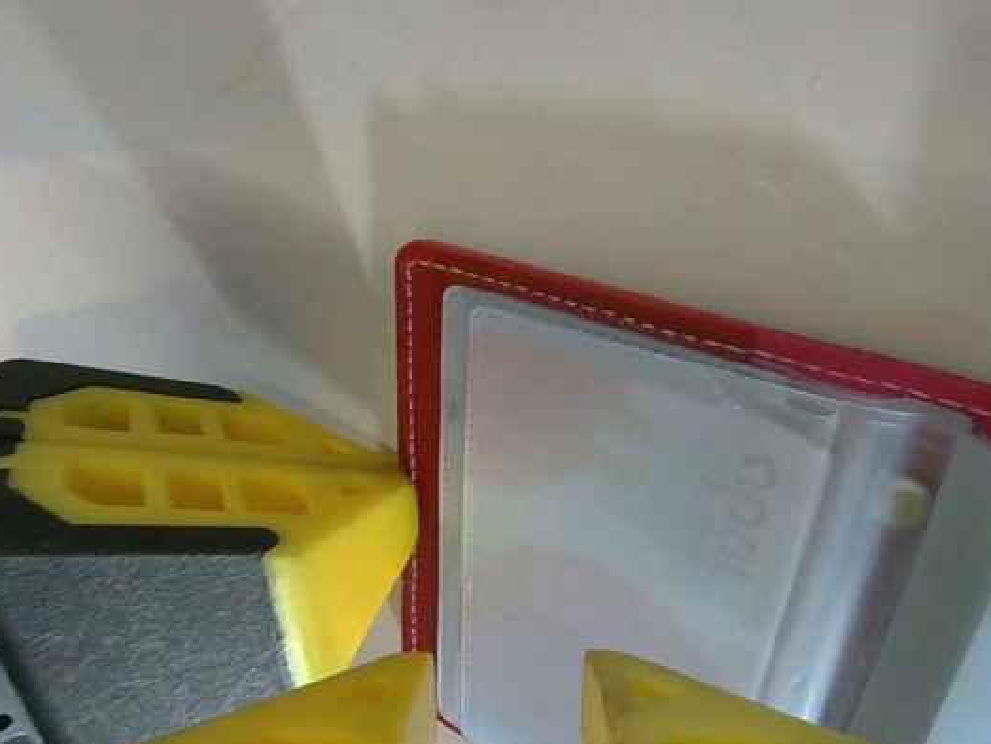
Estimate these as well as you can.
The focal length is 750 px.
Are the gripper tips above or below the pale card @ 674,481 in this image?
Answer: below
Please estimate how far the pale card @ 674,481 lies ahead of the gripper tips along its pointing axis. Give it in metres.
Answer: about 0.017 m
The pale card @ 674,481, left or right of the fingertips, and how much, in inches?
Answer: right by 0.9 in
